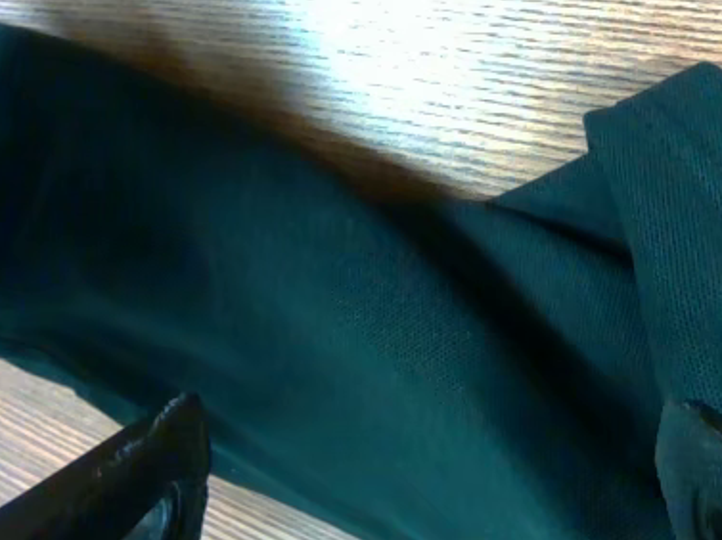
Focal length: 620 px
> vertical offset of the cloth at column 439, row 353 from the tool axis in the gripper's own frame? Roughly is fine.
3cm down
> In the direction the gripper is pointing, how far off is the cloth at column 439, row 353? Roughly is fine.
5cm
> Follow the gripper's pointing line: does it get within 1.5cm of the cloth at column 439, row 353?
No
